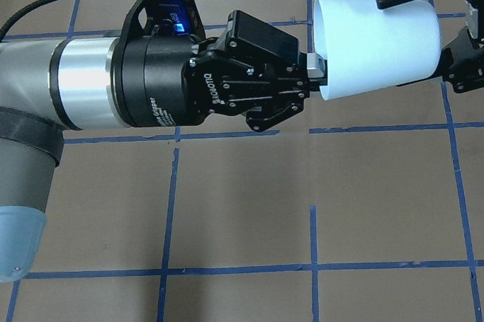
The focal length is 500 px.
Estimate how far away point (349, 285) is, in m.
0.771
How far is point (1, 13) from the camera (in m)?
1.025
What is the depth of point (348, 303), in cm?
75.9
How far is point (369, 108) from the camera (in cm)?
89.9
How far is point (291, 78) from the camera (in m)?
0.388
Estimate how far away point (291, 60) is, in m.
0.376
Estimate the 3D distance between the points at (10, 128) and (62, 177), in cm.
54.7
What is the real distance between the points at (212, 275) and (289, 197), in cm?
17.6
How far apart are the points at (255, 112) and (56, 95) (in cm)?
15.8
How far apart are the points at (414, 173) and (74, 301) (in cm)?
58.8
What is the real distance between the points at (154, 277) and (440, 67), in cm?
59.9
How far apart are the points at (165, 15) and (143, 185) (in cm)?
49.0
